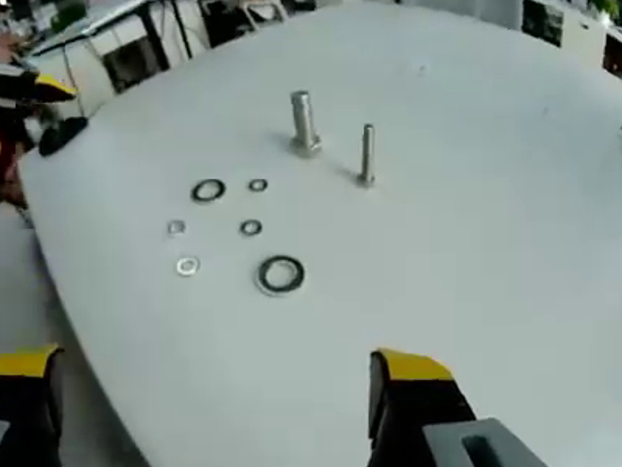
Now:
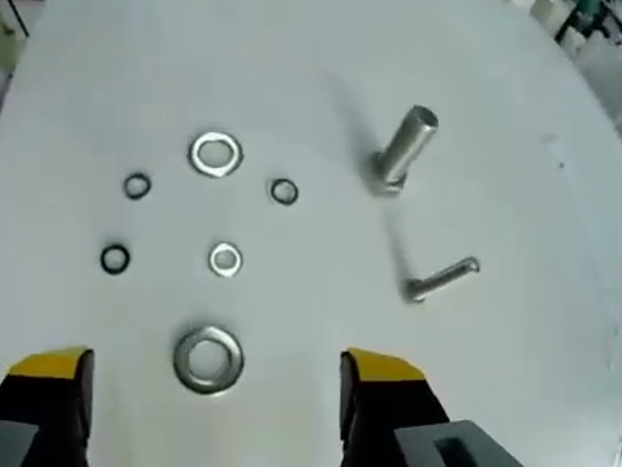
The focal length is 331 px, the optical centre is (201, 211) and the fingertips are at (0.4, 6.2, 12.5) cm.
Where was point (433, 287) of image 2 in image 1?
[367, 166]
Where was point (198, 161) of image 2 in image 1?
[201, 198]
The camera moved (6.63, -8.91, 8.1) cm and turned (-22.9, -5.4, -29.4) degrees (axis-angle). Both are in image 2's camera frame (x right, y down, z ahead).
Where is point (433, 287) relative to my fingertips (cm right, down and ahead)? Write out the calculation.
Same point in image 1: (367, 166)
Lens distortion: significant, but it mostly cancels in the depth
With the camera's turn undone = (367, 166) rotated by (22.9, 5.4, 29.4) degrees = (461, 132)
Parallax in y = 132 − 287 = -155 px
Pixels from centre = 132 − 211 = -79 px
Depth = (focal length × move down − pixels from centre × move ahead) / parallax = (331 × (-8.91) − (-79) × 8.1) / (-155) = (-2949.21 − (-639.9)) / (-155) = -2309.31 / (-155) = 14.9 cm
Right of the camera ≈ 13.0 cm
Down from the camera ≈ 4.3 cm
Offset = (right, down, depth) − fingertips = (13.0, 4.3, 14.9) − (0.4, 6.2, 12.5) = (12.6, -1.9, 2.4) cm
Would the fingertips close on that exact spot? no
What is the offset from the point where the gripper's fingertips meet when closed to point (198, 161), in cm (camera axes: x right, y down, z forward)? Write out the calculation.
Same point in image 1: (201, 198)
Lens distortion: small
With the camera's turn undone = (201, 198) rotated by (22.9, 5.4, 29.4) degrees = (276, 72)
Parallax in y = 72 − 161 = -89 px
Pixels from centre = 72 − 211 = -139 px
Depth = (focal length × move down − pixels from centre × move ahead) / parallax = (331 × (-8.91) − (-139) × 8.1) / (-89) = (-2949.21 − (-1125.9)) / (-89) = -1823.31 / (-89) = 20.5 cm
Right of the camera = (x − centre x) × depth / focal length = (198 − 201) × 20.5 / 331 = -0.2 cm
Down from the camera = (y − centre y) × depth / focal length = (161 − 211) × 20.5 / 331 = -3.1 cm
Offset = (right, down, depth) − fingertips = (-0.2, -3.1, 20.5) − (0.4, 6.2, 12.5) = (-0.6, -9.3, 8.0) cm
Would the fingertips close on that exact spot? no
